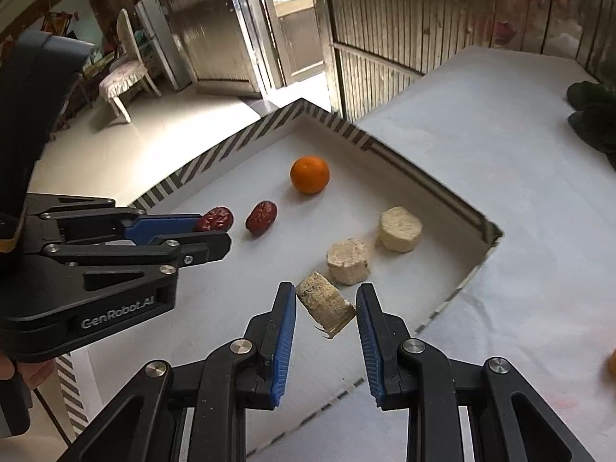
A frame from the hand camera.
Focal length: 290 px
Q: Would cropping away the left half of this picture keep the pale cut chunk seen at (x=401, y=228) in view?
Options: yes | no
A: yes
Q: If every pixel's x were replaced by width minus x, which side would the pale cut chunk land on, right or left?
Options: right | left
A: left
